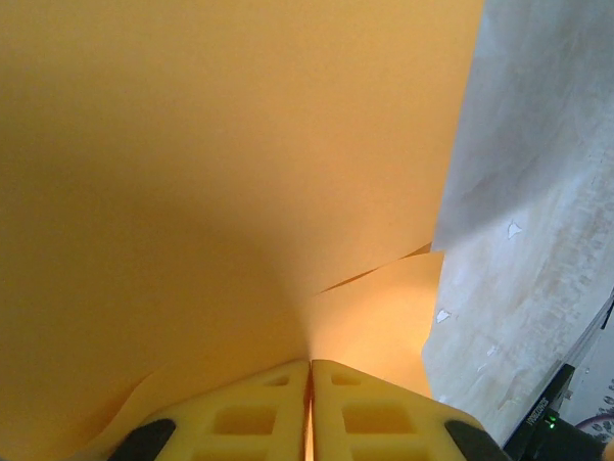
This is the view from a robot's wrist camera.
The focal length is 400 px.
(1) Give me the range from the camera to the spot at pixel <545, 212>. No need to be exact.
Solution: 0.19 m
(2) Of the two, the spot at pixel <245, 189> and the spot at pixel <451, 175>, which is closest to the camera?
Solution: The spot at pixel <245, 189>
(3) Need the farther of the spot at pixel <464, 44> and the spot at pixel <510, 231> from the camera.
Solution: The spot at pixel <510, 231>
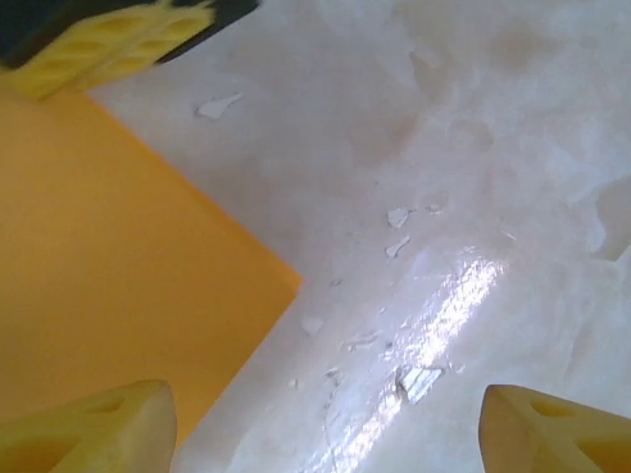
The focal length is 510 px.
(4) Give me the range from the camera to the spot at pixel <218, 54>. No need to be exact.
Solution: 0.17 m
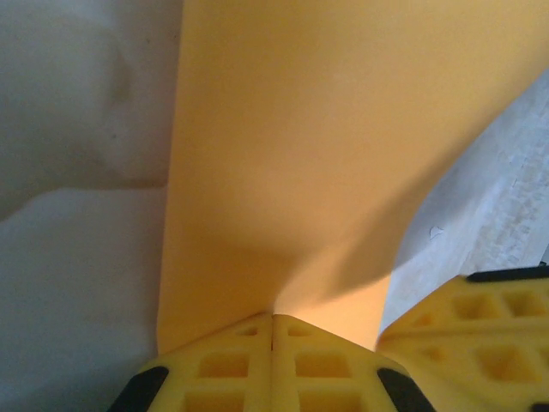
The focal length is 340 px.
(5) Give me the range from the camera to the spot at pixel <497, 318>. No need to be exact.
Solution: 0.09 m
